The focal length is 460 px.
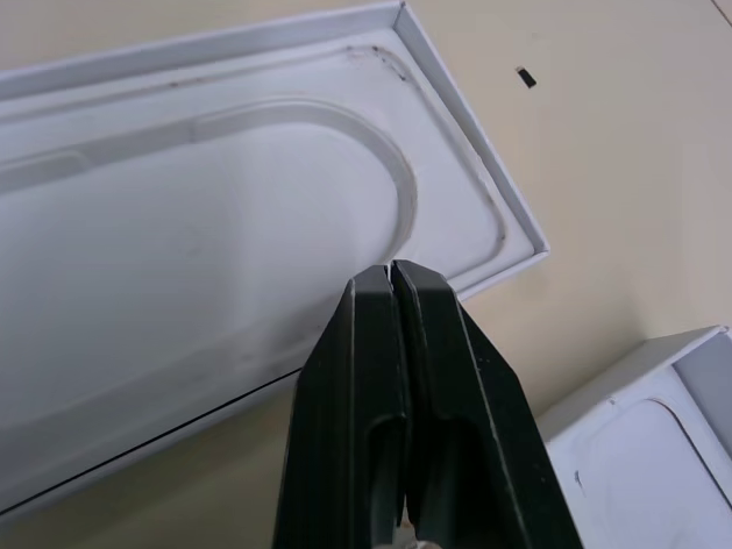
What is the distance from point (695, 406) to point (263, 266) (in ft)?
0.49

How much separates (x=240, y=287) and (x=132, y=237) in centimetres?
2.7

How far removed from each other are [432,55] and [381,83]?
0.068 feet

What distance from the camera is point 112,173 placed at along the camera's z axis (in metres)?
0.11

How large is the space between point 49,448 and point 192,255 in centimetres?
4.7

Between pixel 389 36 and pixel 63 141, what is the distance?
0.10m

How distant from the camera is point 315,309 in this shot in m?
0.11

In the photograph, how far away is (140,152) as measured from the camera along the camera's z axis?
10.9 centimetres

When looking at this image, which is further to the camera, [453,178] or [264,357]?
[453,178]

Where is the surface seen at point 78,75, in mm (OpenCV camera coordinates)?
(-69, -48, 108)

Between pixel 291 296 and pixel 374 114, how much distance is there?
0.07 metres

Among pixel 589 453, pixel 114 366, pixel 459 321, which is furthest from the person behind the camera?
pixel 589 453

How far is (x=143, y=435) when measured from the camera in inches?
3.47

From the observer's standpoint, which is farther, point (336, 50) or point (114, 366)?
point (336, 50)

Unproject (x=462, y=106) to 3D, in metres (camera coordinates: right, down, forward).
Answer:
(0.031, -0.054, 0.147)

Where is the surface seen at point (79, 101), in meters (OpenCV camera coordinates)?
(-0.069, -0.041, 0.108)

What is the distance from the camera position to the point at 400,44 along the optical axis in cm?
15.3

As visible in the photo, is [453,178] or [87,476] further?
[453,178]

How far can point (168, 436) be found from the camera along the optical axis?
8.9cm

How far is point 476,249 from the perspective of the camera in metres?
0.13

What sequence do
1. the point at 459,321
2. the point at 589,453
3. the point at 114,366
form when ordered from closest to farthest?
the point at 459,321, the point at 114,366, the point at 589,453

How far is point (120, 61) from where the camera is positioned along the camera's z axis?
111 mm

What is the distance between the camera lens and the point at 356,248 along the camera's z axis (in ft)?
0.39
